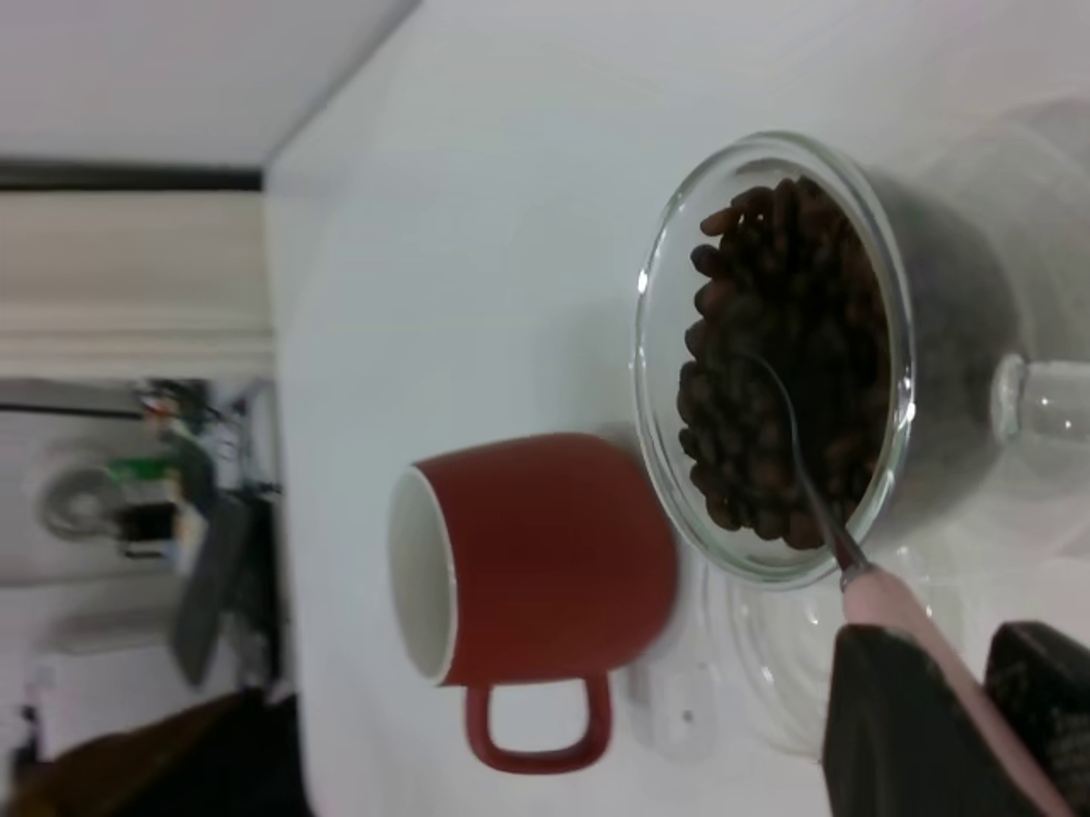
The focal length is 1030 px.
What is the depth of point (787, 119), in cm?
30.9
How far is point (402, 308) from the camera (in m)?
0.634
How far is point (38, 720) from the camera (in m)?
2.632
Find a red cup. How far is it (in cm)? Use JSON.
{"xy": [535, 560], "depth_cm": 34.6}
